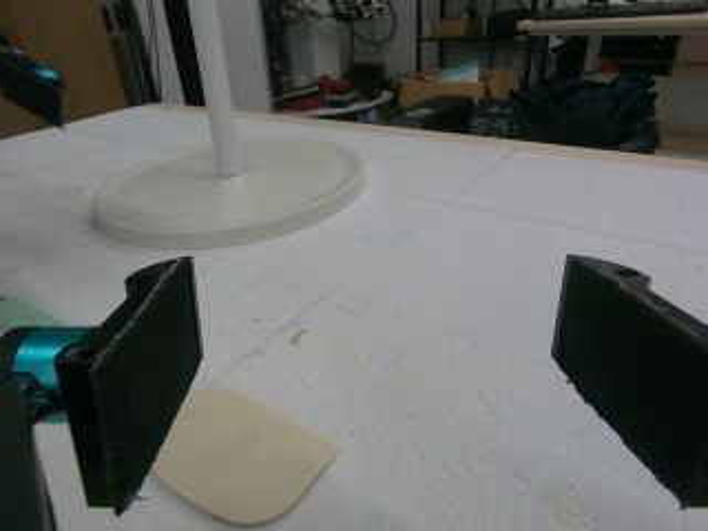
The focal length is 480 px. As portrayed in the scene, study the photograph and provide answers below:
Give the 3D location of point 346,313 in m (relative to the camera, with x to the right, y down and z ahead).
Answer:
(-0.004, 0.022, 0.228)

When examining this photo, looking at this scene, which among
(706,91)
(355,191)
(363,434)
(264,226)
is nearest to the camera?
(363,434)

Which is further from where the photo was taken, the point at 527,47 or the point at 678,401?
the point at 527,47

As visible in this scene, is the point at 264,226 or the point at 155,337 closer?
the point at 155,337

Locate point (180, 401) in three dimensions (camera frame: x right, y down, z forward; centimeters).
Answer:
(-3.3, 2.6, 8.9)

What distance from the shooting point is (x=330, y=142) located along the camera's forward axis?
0.440 meters

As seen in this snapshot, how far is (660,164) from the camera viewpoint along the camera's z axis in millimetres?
372

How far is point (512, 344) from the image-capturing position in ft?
0.665

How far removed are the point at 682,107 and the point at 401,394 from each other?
2225mm

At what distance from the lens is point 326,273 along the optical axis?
0.853 feet

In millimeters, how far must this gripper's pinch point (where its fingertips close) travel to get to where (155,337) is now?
49

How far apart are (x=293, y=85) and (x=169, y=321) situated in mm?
3466

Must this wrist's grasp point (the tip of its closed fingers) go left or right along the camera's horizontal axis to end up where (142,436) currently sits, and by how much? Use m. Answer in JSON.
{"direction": "left", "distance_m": 0.035}

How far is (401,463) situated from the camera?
15.5cm

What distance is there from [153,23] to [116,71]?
2.261 feet

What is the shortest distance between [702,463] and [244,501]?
12.0cm

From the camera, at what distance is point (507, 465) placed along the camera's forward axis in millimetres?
153

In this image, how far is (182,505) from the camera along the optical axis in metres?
0.145

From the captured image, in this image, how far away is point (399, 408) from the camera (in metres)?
0.175

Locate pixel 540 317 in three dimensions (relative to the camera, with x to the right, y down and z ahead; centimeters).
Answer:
(8.2, 2.3, 21.7)

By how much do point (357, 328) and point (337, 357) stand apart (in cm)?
2.1

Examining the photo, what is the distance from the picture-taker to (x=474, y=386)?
0.183 metres

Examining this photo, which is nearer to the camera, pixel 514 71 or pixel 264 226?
pixel 264 226

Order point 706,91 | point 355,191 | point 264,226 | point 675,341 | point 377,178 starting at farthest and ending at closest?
point 706,91 → point 377,178 → point 355,191 → point 264,226 → point 675,341

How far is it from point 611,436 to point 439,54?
3.700 meters

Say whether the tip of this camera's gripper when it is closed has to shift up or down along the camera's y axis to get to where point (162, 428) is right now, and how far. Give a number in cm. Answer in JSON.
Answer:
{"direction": "down", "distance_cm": 2.2}

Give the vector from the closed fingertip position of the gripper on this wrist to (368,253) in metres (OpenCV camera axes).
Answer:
(0.005, -0.013, 0.165)
